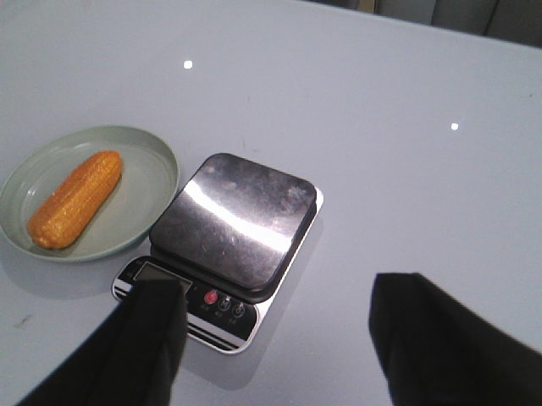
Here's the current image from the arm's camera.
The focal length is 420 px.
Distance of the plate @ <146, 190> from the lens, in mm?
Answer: 491 mm from the camera.
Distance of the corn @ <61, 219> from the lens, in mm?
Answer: 425 mm from the camera.
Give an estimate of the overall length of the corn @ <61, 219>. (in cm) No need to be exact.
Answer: Best guess, 13 cm.
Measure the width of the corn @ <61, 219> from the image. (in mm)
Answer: It measures about 47 mm.
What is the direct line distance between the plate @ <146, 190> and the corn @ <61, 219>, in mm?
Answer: Somewhere around 98 mm.
